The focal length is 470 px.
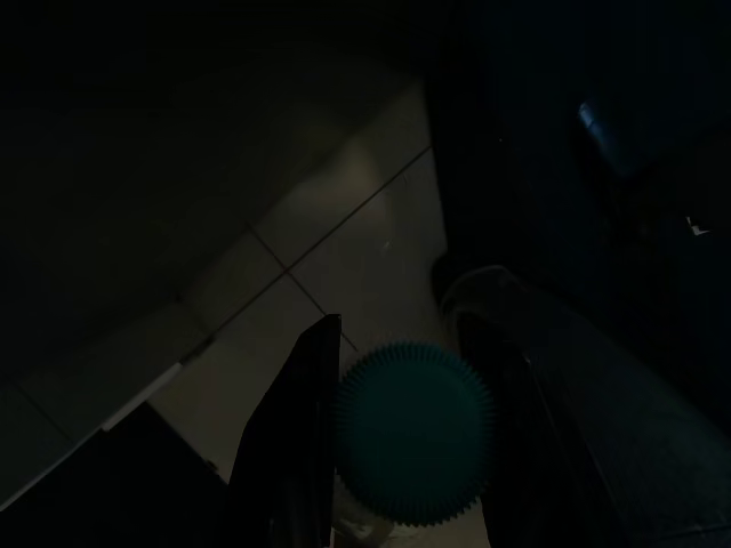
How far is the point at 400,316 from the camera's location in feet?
2.117

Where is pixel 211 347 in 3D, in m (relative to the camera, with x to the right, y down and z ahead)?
(-0.228, 0.107, 0.670)

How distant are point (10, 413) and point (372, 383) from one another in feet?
1.384

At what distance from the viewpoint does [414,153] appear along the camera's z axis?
0.599 m

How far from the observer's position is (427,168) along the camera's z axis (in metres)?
0.602

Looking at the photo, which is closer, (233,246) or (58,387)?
(58,387)

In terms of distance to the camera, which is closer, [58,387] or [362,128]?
[58,387]

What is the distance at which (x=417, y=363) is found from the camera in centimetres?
7.8

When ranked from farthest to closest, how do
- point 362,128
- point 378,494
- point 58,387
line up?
point 362,128
point 58,387
point 378,494

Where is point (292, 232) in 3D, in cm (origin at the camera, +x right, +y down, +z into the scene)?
(-10.4, -5.6, 63.1)

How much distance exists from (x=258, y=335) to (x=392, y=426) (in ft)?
2.011

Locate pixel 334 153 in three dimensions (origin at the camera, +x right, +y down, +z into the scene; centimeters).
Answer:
(-4.6, -15.7, 60.6)

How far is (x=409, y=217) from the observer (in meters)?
0.617

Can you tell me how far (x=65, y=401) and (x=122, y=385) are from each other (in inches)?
2.59

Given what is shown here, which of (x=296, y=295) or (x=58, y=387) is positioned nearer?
(x=58, y=387)

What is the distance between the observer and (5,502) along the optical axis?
1.113 ft

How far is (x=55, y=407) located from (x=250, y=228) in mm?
313

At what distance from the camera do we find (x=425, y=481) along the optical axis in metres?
0.083

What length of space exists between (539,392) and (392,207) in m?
0.553

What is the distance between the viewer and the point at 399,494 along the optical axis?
0.272 ft

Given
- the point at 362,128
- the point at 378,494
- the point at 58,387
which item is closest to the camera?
the point at 378,494

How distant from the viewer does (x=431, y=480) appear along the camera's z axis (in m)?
0.082

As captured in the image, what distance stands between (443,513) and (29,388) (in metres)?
0.439
